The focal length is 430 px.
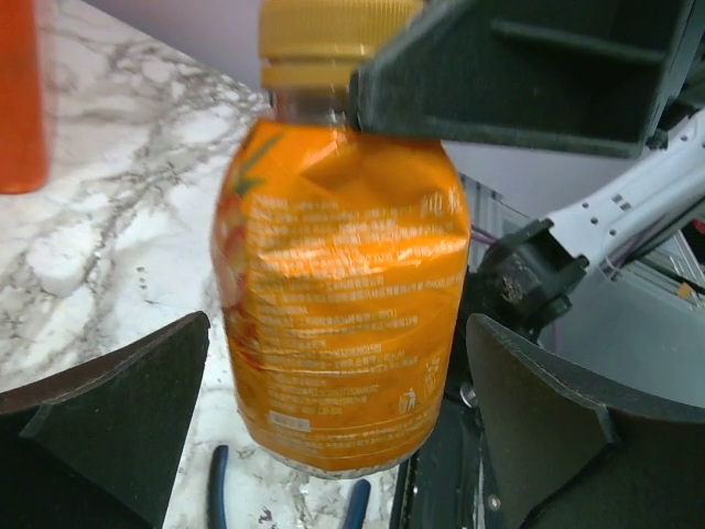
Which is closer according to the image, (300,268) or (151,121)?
(300,268)

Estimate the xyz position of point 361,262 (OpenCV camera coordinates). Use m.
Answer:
(0.001, -0.002, 0.097)

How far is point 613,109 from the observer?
11.0 cm

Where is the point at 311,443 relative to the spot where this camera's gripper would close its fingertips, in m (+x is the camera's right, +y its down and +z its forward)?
(-0.005, 0.026, -0.037)

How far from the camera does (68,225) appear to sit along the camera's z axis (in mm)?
379

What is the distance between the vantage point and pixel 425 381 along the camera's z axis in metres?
0.114

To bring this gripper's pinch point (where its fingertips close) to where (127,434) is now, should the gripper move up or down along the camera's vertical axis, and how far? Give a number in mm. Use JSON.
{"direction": "down", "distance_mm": 19}

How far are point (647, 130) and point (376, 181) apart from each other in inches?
2.83

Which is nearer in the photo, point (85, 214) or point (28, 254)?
point (28, 254)

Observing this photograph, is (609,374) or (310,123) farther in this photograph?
(609,374)

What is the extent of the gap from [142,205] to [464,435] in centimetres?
38.4

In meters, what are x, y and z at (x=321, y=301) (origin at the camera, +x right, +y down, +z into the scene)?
(-0.008, 0.007, 0.097)

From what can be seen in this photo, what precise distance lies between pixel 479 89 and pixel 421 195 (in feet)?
0.085

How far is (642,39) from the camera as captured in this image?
0.340 feet

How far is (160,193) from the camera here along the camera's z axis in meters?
0.444

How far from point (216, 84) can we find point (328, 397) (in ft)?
2.021

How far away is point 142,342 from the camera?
0.115 meters

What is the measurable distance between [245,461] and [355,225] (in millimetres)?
280

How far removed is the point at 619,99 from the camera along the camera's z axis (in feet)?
0.356

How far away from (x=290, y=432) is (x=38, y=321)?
0.996ft

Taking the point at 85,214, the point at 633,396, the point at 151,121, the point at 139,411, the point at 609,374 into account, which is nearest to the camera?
the point at 633,396

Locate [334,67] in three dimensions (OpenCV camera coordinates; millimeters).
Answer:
(-5, -43, 92)

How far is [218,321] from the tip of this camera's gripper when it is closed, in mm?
260

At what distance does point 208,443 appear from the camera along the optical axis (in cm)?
31.5

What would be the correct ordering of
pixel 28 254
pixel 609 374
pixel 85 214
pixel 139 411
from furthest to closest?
pixel 609 374, pixel 85 214, pixel 28 254, pixel 139 411

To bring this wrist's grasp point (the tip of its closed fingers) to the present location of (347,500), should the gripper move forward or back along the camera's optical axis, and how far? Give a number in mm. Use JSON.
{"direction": "forward", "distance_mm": 180}

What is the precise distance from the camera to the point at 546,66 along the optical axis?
0.100 m
